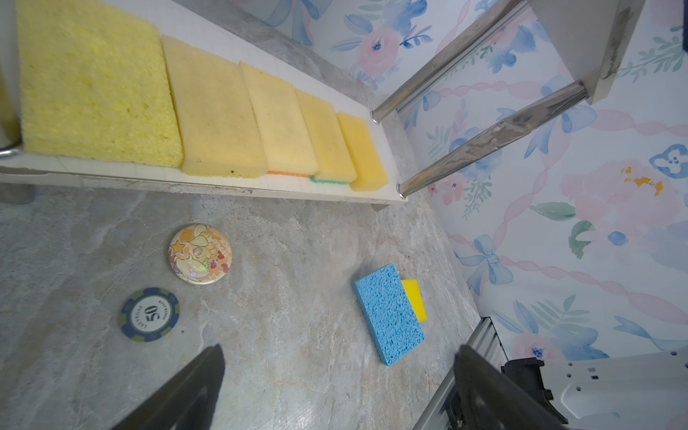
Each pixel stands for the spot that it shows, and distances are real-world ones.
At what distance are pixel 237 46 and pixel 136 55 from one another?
0.443 feet

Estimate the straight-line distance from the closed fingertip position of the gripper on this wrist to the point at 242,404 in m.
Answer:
0.19

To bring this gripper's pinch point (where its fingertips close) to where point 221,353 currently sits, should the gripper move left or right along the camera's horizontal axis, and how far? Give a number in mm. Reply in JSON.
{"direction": "left", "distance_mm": 44}

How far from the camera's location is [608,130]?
21.86 inches

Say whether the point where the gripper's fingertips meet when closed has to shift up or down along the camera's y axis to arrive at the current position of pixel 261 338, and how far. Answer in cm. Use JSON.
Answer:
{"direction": "down", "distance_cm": 6.5}

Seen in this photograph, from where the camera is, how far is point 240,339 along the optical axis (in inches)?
9.49

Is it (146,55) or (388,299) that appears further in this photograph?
(388,299)

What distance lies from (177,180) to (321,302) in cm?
21.6

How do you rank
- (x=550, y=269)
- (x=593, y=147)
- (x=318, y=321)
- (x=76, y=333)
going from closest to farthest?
(x=76, y=333) → (x=318, y=321) → (x=593, y=147) → (x=550, y=269)

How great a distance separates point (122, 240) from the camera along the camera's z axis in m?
0.21

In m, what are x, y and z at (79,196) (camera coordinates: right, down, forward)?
(-0.212, -0.019, 0.197)

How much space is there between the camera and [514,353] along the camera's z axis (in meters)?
0.70

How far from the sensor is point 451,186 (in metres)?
0.80

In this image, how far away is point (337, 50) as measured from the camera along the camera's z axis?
2.006 ft

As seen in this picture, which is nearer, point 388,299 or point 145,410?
point 145,410

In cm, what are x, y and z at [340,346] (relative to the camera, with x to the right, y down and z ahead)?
(0.3, 15.6, 32.1)

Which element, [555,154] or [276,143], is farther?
[555,154]

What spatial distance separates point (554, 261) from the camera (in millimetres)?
627

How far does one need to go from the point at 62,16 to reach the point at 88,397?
0.24m

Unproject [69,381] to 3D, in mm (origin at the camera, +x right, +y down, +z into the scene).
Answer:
(-180, 100, 161)

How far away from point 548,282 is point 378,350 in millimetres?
569

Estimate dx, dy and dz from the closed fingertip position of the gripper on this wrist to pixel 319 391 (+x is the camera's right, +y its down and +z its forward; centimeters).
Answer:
(-2.1, 13.3, 18.4)

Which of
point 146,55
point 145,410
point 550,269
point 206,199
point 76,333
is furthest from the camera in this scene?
point 550,269

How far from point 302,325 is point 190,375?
230mm

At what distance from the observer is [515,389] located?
6.9 cm

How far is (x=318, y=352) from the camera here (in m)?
0.29

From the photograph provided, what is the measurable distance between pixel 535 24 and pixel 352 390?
3.002 feet
